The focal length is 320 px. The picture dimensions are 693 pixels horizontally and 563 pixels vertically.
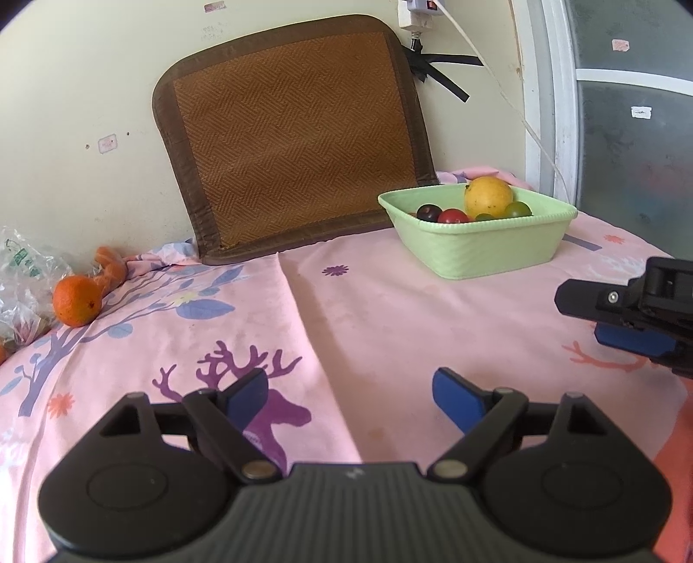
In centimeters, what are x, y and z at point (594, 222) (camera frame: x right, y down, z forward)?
(34.5, -10.9, 36.1)

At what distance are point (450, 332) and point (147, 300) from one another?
32.5 cm

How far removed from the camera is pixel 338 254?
1.153ft

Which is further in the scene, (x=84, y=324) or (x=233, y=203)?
(x=233, y=203)

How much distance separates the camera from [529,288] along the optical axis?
0.239 metres

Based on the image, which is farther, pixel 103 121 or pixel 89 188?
pixel 89 188

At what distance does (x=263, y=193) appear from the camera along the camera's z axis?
45.1 cm

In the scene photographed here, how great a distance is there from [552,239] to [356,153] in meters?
0.314

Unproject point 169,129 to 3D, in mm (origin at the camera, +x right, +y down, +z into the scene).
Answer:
(-267, -243, 364)

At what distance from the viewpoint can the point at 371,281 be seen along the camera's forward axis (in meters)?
0.284

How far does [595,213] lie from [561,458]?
23.82 inches

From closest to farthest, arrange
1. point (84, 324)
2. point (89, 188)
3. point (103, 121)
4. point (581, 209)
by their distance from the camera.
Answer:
1. point (84, 324)
2. point (103, 121)
3. point (89, 188)
4. point (581, 209)

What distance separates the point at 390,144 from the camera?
459mm

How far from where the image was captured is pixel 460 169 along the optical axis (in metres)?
0.532

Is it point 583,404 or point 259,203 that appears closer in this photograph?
point 583,404

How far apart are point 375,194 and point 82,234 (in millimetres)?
497

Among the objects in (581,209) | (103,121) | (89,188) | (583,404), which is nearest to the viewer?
(583,404)

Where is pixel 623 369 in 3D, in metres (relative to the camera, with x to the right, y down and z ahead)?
(0.169, 0.045, 0.147)

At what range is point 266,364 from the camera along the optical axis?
20.3 cm

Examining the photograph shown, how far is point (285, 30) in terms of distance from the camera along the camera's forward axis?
343 mm

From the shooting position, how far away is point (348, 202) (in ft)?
1.573

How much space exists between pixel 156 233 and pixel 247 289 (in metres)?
0.266

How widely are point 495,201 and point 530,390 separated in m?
0.241
